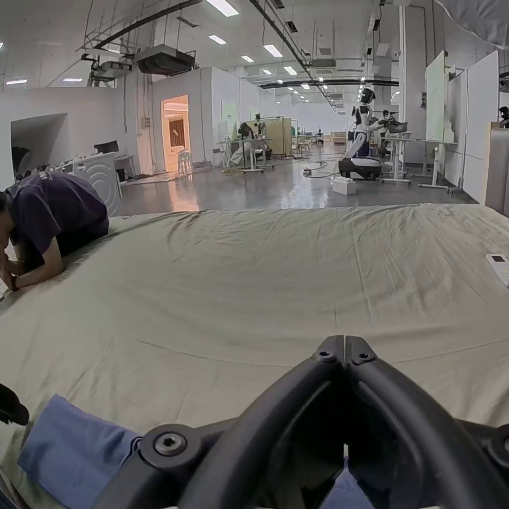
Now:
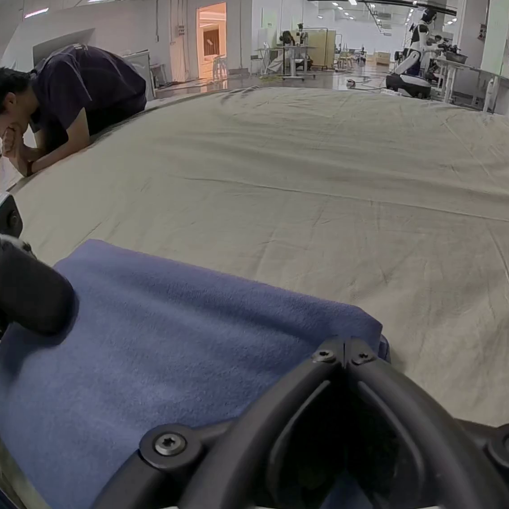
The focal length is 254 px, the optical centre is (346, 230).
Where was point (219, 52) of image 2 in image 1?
[184, 143]
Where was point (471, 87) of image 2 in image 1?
[420, 155]
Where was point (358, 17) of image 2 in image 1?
[313, 99]
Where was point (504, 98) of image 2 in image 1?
[451, 162]
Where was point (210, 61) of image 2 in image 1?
[175, 153]
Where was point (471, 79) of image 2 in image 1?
[419, 148]
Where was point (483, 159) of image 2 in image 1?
[372, 290]
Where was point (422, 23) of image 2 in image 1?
[362, 104]
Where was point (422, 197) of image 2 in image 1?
[292, 355]
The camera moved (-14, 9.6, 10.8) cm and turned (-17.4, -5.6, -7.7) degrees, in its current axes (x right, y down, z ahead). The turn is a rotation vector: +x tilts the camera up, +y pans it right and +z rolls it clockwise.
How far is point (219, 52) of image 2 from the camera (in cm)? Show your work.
Same point in image 1: (184, 143)
Lens distortion: too large to triangulate
Depth: about 536.3 cm
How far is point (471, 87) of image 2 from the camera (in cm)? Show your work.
Same point in image 1: (420, 155)
Lens distortion: too large to triangulate
Depth: about 412.5 cm
